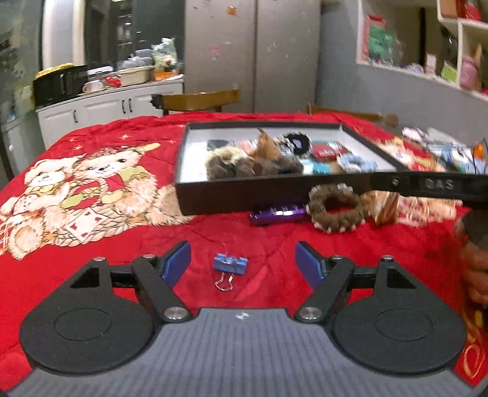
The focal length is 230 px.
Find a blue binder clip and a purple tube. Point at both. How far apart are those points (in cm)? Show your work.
Blue binder clip: pixel (229, 265), depth ≈ 17.8 cm
Purple tube: pixel (277, 215), depth ≈ 23.1 cm
Difference across the image ≈ 5.8 cm
Depth difference = 23.1 - 17.8 = 5.3 cm
Total distance = √(difference across the image² + depth difference²) = √(5.8² + 5.3²) = 7.9 cm
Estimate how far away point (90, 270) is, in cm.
7.7
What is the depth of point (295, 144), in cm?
35.2
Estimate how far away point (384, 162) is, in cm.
32.7
